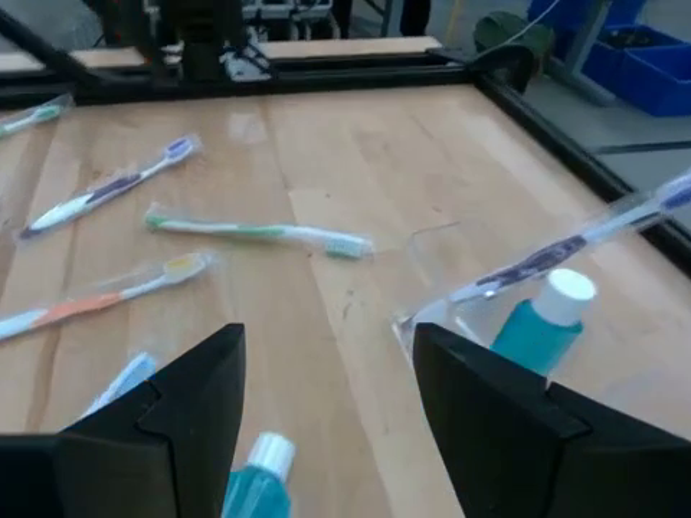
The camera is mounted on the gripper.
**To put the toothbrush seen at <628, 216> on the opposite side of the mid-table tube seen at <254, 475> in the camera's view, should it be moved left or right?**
left

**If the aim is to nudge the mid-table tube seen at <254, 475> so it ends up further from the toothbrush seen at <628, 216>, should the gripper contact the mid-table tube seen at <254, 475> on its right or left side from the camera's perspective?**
right

